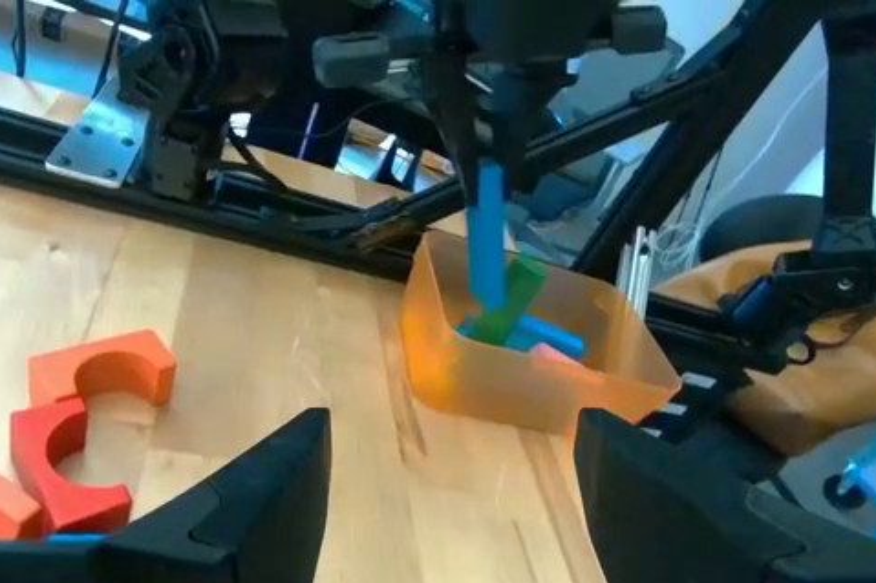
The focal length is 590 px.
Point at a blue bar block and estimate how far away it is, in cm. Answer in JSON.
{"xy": [483, 216], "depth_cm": 35.2}
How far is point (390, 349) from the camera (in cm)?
42.6
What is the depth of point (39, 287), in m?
0.347
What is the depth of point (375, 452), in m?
0.349
